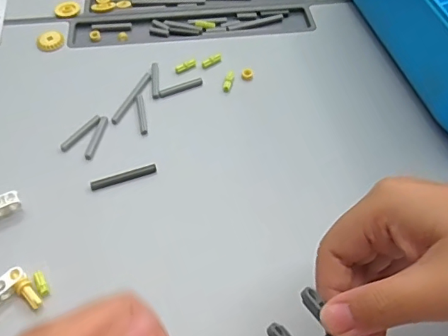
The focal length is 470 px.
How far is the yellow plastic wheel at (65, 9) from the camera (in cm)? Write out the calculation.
Edge pixels: (53, 11), (80, 7)
Actual span ≈ 2.8 cm
Span in pixels = √((80 - 53)² + (11 - 7)²) = 27 px
Depth = focal length · actual span / span in pixels = 470 · 2.8 / 27 = 48.7 cm
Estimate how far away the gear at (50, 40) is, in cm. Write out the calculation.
Edge pixels: (36, 41), (64, 41)
Actual span ≈ 2.7 cm
Span in pixels = 64 - 36 = 28 px
Depth = focal length · actual span / span in pixels = 470 · 2.7 / 28 = 45.3 cm
